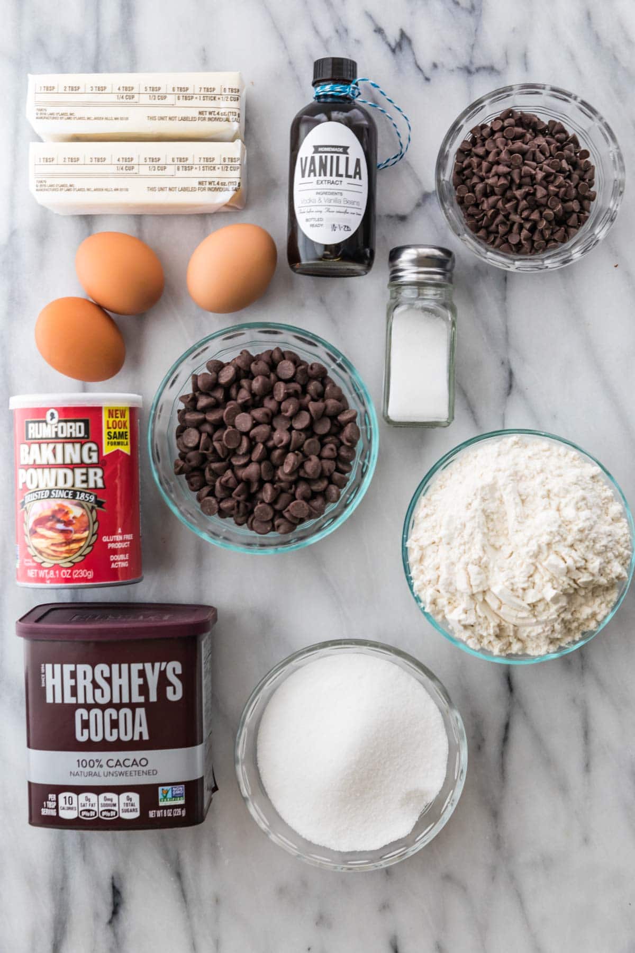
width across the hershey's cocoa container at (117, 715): 0.12 meters
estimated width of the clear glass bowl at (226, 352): 0.13 meters
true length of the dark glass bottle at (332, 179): 0.12 meters
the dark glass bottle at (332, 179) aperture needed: 0.05 meters
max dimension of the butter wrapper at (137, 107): 0.12 meters
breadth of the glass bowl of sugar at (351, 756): 0.13 meters
